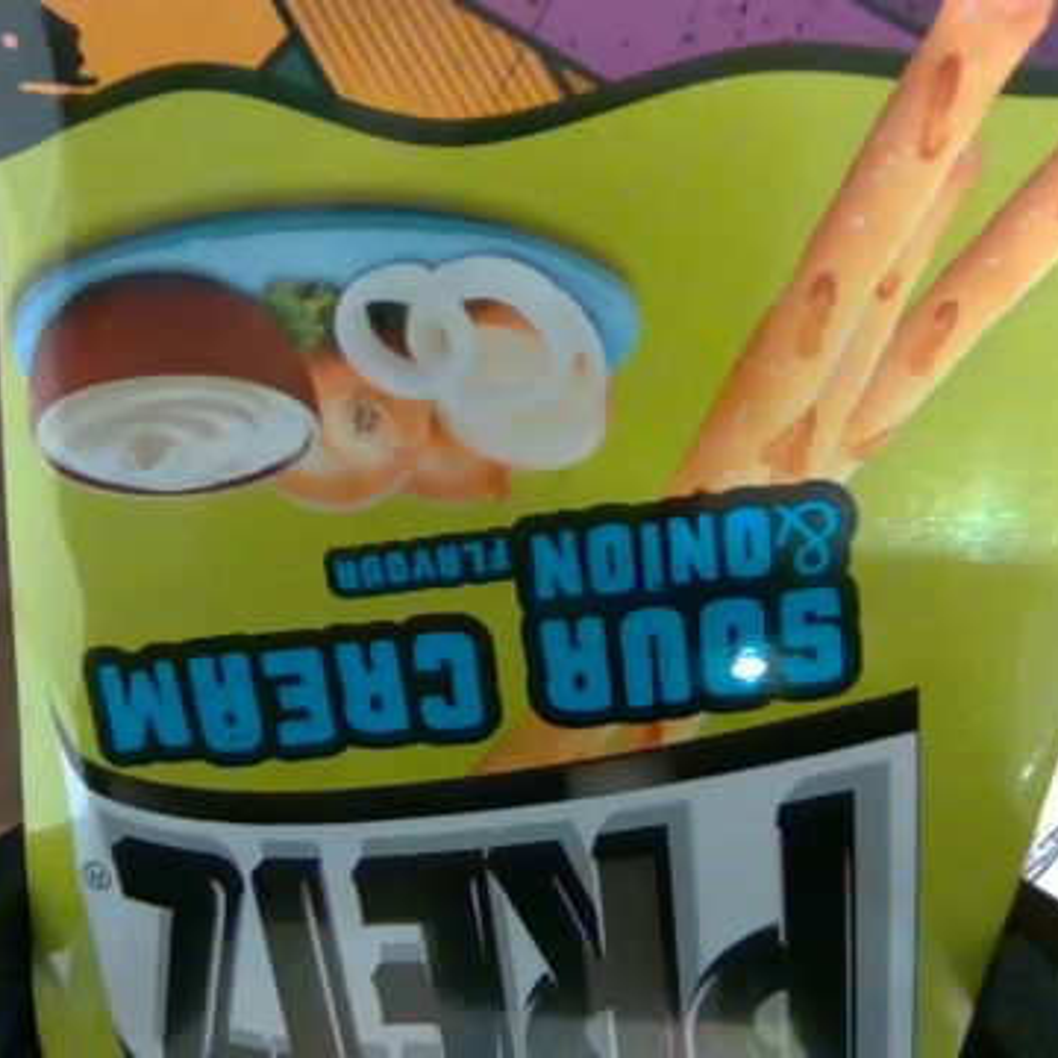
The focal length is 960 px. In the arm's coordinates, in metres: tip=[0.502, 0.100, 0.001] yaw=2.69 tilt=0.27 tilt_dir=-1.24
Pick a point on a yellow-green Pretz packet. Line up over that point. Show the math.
Yellow-green Pretz packet: pixel (603, 336)
Spot straight below the gripper: (460, 867)
Gap right in the image ≈ 0.013 m
Gap up in the image ≈ 0.053 m
Image right, in the arm's axes = (cos(yaw), sin(yaw)) = (cos(2.69), sin(2.69)) = (-0.900, 0.436)
Image up, in the arm's axes = (-sin(yaw), cos(yaw)) = (-0.436, -0.900)
Move = gap right · image right + gap up · image up = 0.013 · (-0.900, 0.436) + 0.053 · (-0.436, -0.900) = (-0.035, -0.042) m
Goal = tip + move = (0.502, 0.100) + (-0.035, -0.042) = (0.467, 0.058) m
Length of the move = √((-0.035)² + (-0.042)²) = 0.055 m
Lined up before the move (within 0.02 m)? 0.055 ≥ 0.02, so no
